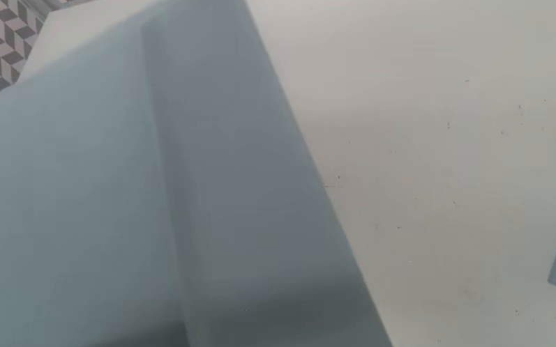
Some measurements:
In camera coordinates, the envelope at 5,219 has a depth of 7 centimetres.
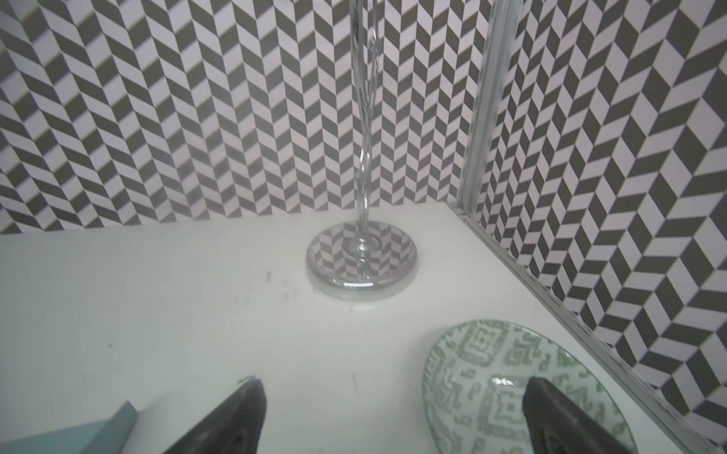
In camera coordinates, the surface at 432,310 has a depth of 28 centimetres.
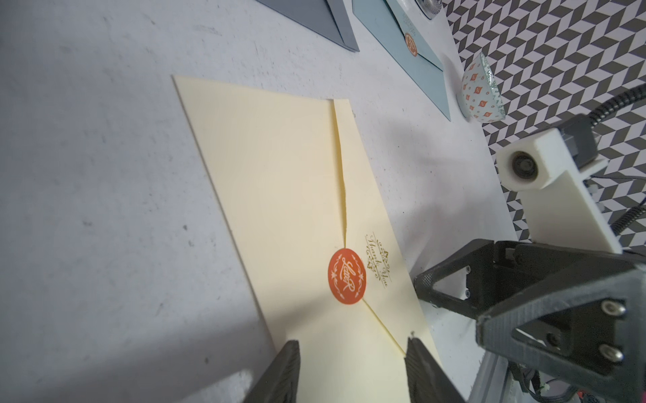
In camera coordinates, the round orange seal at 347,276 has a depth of 14 centimetres.
